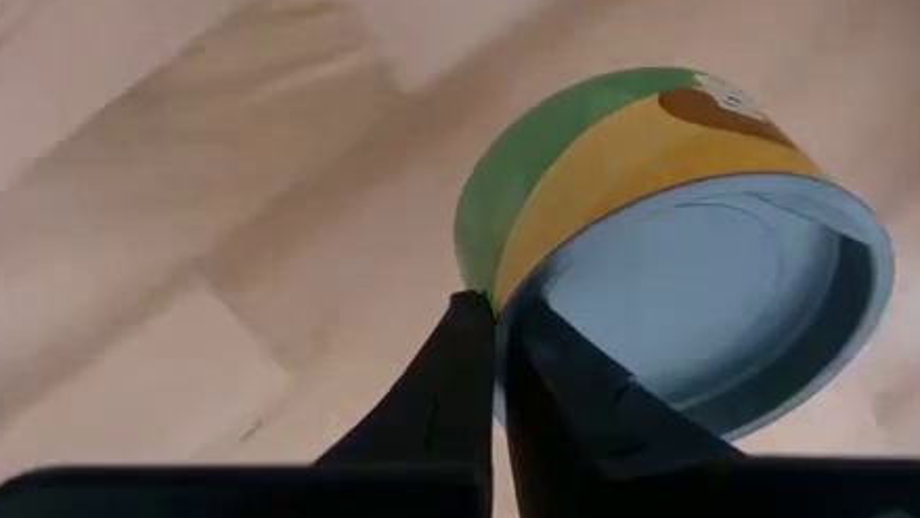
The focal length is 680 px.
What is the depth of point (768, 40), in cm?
21.7
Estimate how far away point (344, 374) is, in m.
0.209
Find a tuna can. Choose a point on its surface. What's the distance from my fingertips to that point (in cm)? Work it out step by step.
Where the fingertips would meet: at (499, 321), depth ≈ 10.9 cm
Tuna can: at (573, 227), depth ≈ 9.4 cm
Forward = object depth − fingertip depth = 9.4 − 10.9 = -1.5 cm
Right of the fingertips ≈ 0.9 cm
Down from the fingertips ≈ -1.5 cm
Distance = √(forward² + right² + down²) = √((-1.5)² + 0.9² + (-1.5)²) = 2.3 cm
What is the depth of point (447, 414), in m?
0.067
